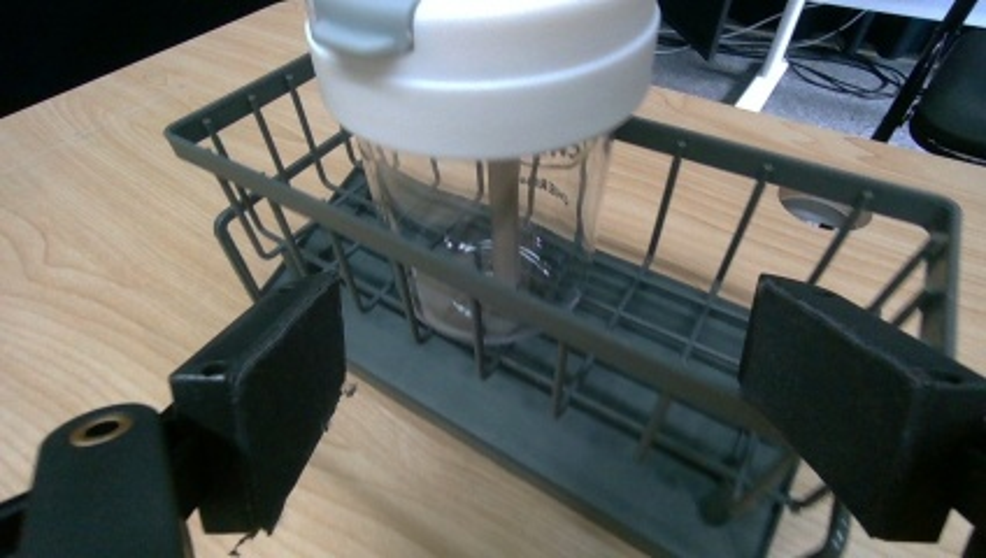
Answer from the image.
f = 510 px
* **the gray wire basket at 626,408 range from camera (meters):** 0.18
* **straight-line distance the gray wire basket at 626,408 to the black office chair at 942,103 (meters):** 0.80
